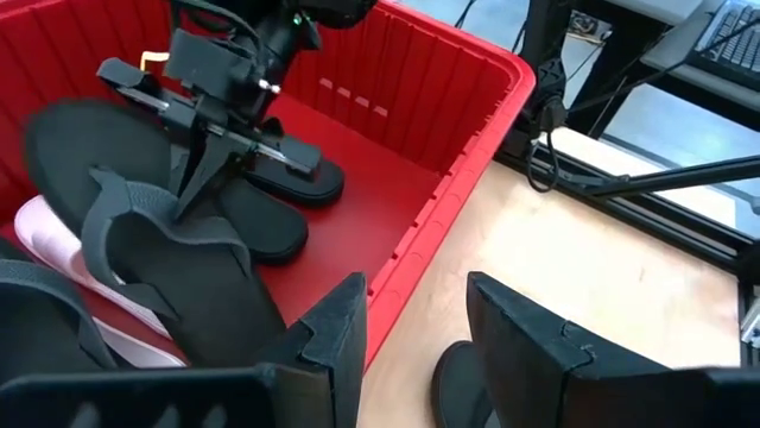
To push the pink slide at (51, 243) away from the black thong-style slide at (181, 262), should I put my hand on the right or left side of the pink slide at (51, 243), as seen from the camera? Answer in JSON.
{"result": "right"}

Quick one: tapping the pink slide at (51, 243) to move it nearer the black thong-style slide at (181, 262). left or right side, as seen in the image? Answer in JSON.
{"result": "left"}

